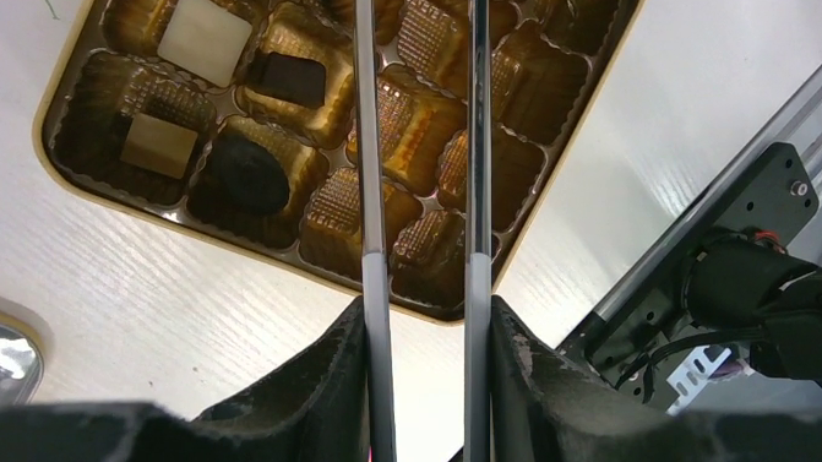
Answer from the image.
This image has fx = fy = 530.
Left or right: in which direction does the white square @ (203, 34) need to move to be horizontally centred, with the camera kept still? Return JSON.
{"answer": "right"}
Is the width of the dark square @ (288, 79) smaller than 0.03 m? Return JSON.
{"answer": true}
